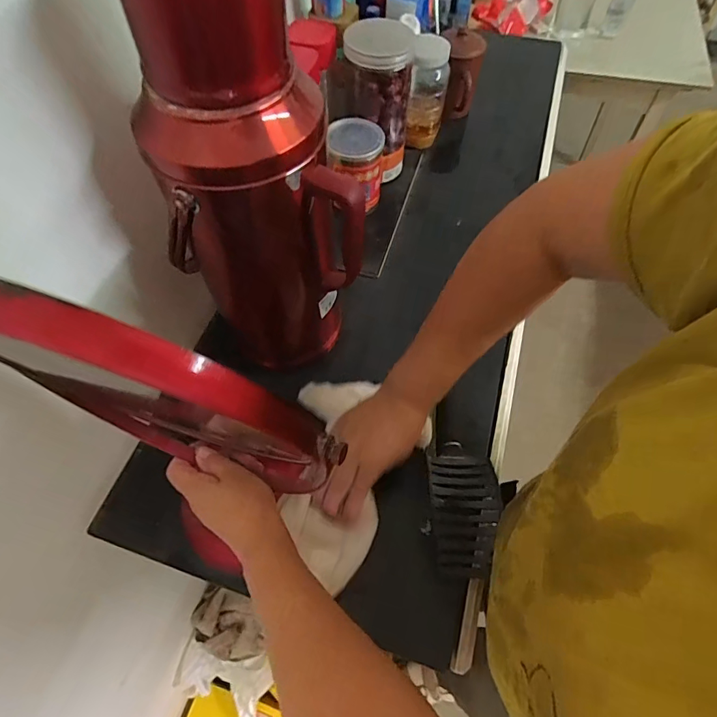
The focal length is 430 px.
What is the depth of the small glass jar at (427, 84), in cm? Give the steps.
Edge pixels: (434, 34), (421, 149)
Actual size ≈ 19.6 cm
Size in pixels = sqrt((434 - 421)^2 + (149 - 34)^2) = 116 px
Distance from the camera = focal length * actual size / size in pixels = 430 * 19.6 / 116 = 72.7 cm
